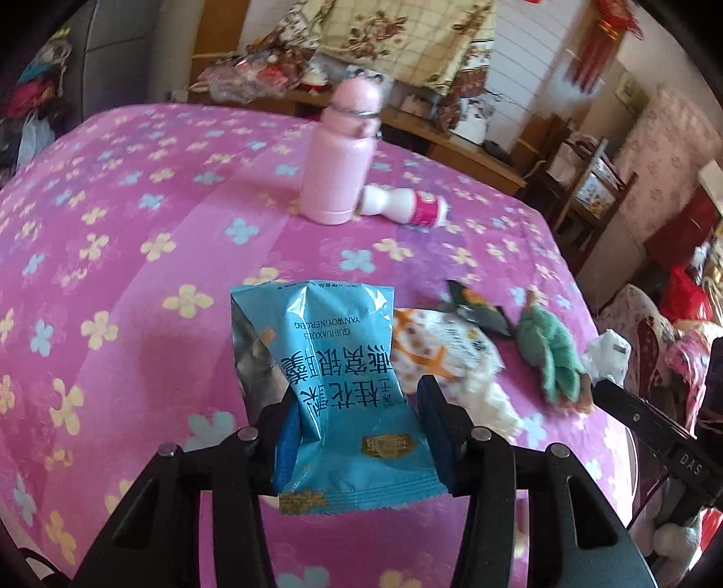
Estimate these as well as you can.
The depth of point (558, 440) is 217 mm.
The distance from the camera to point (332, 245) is 289 mm.
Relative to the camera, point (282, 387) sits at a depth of 111 mm.
